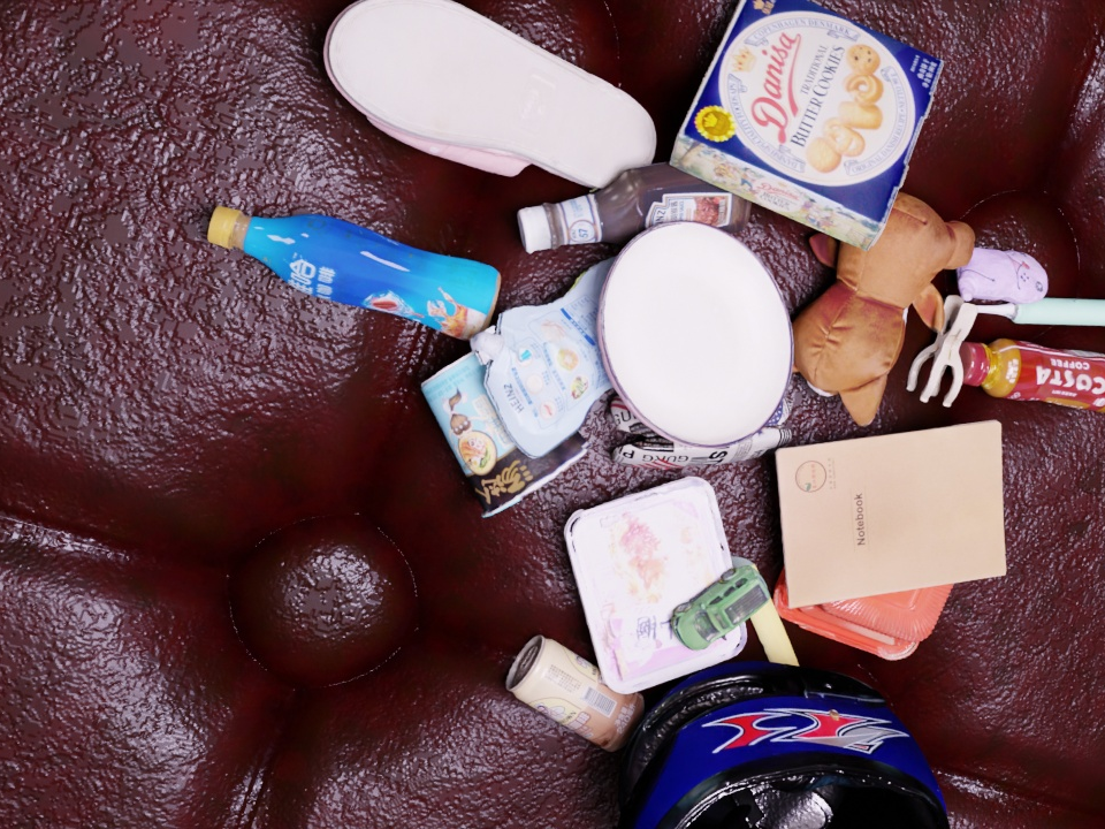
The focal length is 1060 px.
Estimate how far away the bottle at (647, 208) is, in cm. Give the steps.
Endpoints: (517, 226), (748, 202)
Physical size ~ 19.5 cm
Size in pixels = sqrt((748 - 517)**2 + (226 - 202)**2) = 232 px
Distance = focal length * physical size / size in pixels = 1060 * 19.5 / 232 = 89.1 cm
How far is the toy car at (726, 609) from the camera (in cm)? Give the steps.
Endpoints: (680, 641), (759, 573)
Physical size ~ 9.1 cm
Size in pixels = sqrt((759 - 680)**2 + (641 - 573)**2) = 104 px
Distance = focal length * physical size / size in pixels = 1060 * 9.1 / 104 = 92.8 cm
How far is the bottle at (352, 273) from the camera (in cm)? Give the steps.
Endpoints: (210, 223), (494, 308)
Physical size ~ 23.5 cm
Size in pixels = sqrt((494 - 210)**2 + (308 - 223)**2) = 296 px
Distance = focal length * physical size / size in pixels = 1060 * 23.5 / 296 = 84.2 cm
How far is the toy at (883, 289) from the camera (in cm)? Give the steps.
Endpoints: (933, 210), (805, 380)
Physical size ~ 19.0 cm
Size in pixels = sqrt((933 - 805)**2 + (380 - 210)**2) = 213 px
Distance = focal length * physical size / size in pixels = 1060 * 19.0 / 213 = 94.6 cm
